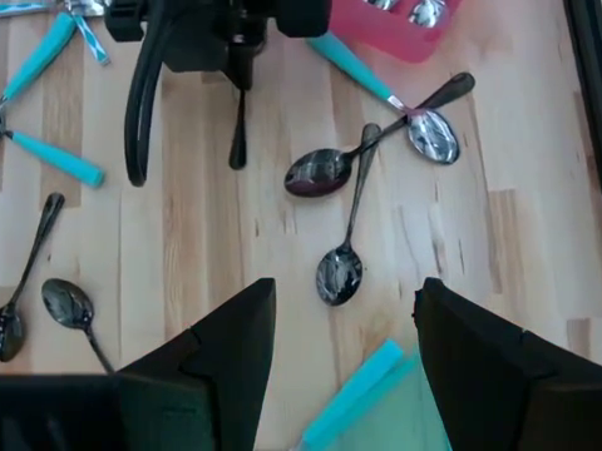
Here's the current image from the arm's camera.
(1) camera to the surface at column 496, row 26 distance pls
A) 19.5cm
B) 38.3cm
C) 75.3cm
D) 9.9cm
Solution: B
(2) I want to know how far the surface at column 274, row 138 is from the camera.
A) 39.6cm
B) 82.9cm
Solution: A
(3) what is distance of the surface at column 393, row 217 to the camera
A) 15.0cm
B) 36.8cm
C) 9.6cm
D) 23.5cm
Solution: B
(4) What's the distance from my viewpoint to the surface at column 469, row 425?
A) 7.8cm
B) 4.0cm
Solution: A
